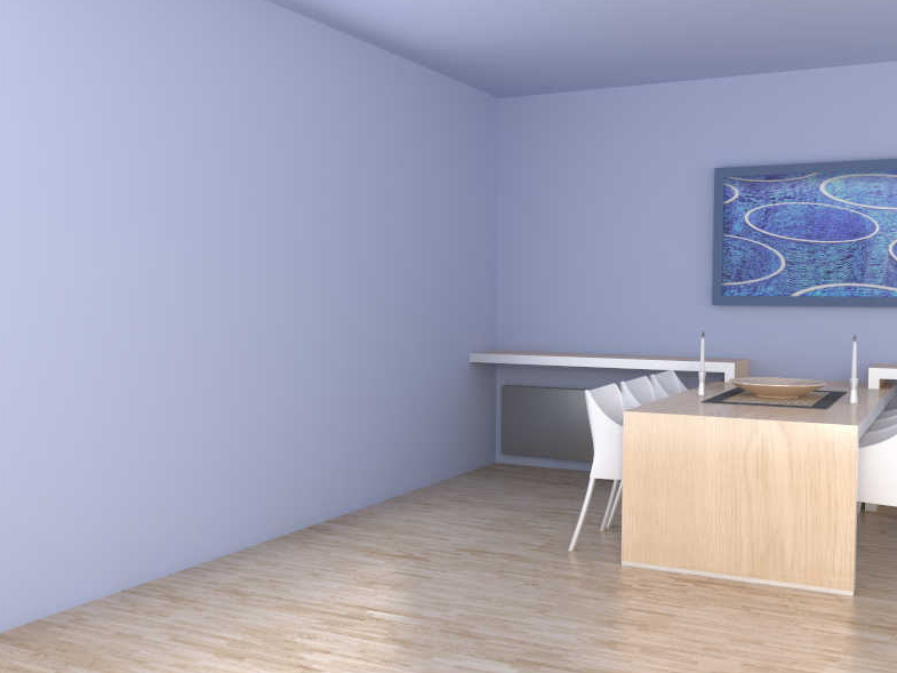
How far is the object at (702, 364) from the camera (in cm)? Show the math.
Opposite edges: (704, 333), (699, 395)
True span ≈ 33.6 cm
Span in the image = √((704 - 699)² + (395 - 333)²) = 62 px
Focal length ≈ 1010 px
Distance = focal length × true span / span in the image = 1010 × 33.6 / 62 = 547.4 cm
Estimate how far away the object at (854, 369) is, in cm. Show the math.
Opposite edges: (854, 335), (853, 403)
True span ≈ 34.3 cm
Span in the image = √((854 - 853)² + (403 - 335)²) = 68 px
Distance = focal length × true span / span in the image = 1010 × 34.3 / 68 = 509.5 cm
